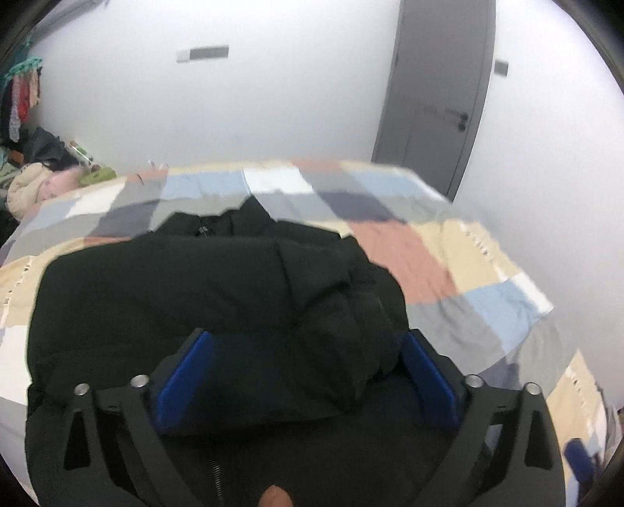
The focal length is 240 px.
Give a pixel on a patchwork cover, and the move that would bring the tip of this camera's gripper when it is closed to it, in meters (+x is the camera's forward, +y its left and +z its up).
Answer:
[408,254], offset (0.360, -0.223, 0.052)

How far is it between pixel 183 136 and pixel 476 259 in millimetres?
1780

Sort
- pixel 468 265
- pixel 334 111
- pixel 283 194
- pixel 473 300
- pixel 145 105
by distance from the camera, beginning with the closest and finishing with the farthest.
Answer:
pixel 473 300, pixel 468 265, pixel 283 194, pixel 145 105, pixel 334 111

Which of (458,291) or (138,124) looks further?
(138,124)

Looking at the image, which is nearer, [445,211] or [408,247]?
[408,247]

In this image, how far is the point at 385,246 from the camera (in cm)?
49.9

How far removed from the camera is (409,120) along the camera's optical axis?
1.408 m

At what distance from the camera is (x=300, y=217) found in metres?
0.547

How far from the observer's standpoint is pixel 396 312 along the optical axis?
0.249 metres

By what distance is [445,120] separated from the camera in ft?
3.669

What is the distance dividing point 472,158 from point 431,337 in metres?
1.241

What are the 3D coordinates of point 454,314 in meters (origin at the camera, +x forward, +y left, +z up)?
(0.373, -0.270, -0.095)

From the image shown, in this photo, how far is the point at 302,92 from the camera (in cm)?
140.8

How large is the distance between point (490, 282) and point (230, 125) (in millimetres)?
1706

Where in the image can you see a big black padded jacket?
(187, 280)

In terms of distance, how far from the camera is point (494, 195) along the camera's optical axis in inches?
37.64

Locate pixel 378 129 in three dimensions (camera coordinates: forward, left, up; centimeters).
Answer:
(176.4, -61.2, 113.5)

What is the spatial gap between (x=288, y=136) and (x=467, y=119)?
124.9 centimetres

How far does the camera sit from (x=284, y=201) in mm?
596
